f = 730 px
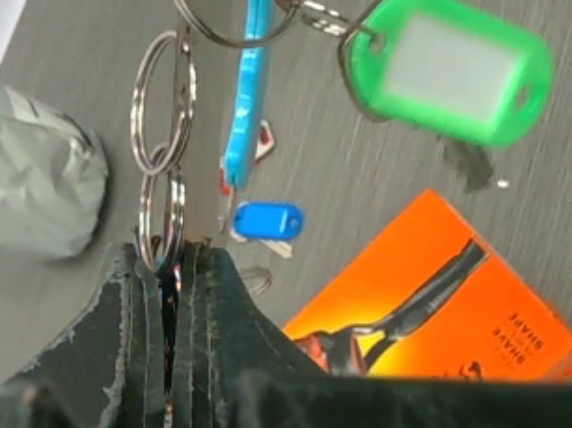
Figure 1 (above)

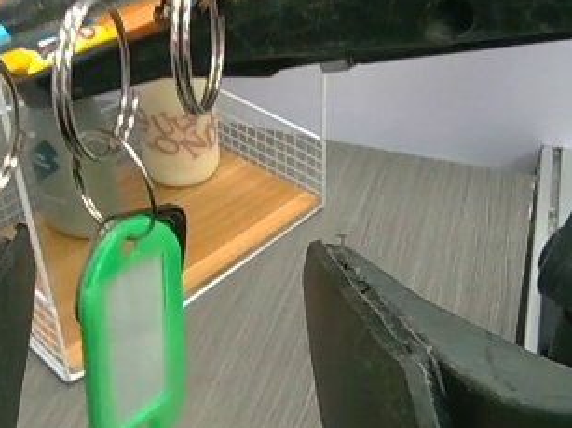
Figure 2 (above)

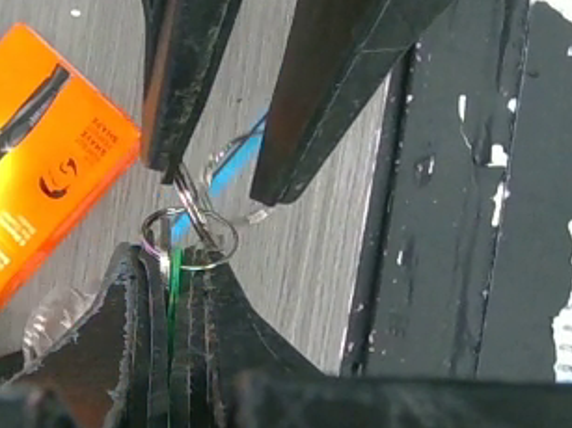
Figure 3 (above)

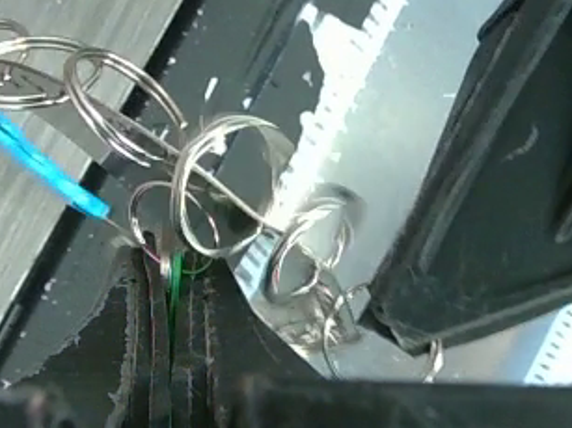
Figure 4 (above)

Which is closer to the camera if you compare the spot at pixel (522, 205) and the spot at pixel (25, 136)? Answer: the spot at pixel (522, 205)
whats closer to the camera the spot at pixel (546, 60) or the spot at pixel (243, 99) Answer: the spot at pixel (546, 60)
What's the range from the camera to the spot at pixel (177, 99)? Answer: 395mm
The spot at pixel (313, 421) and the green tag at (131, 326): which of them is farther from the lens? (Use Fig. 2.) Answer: the spot at pixel (313, 421)
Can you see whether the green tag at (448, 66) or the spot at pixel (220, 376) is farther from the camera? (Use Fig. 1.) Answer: the green tag at (448, 66)
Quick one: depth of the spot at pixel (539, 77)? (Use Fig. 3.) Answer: 422mm
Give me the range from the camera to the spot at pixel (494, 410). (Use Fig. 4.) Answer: 36mm
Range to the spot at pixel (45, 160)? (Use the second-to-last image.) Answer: 402mm
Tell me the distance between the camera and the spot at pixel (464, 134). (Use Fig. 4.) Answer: 142mm
